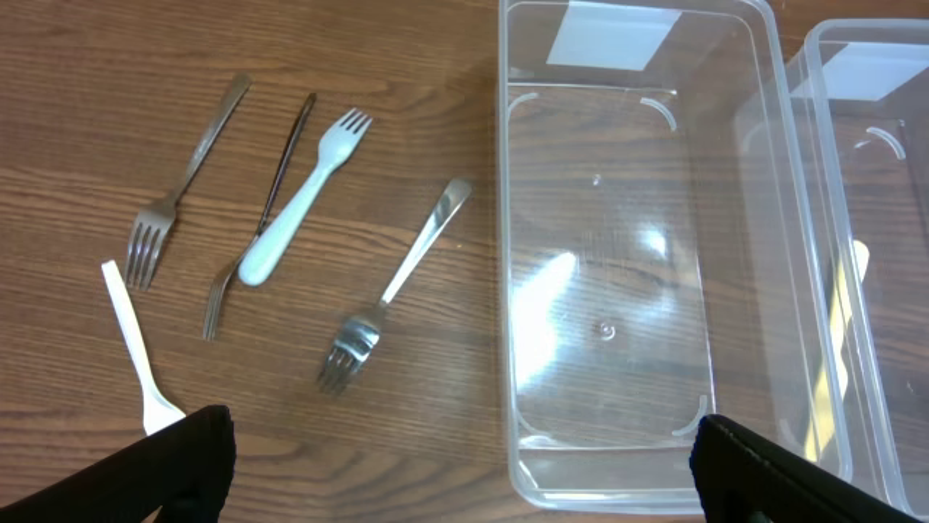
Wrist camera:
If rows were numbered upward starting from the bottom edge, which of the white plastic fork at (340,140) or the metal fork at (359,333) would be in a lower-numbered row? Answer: the metal fork
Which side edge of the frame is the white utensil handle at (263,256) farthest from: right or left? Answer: right
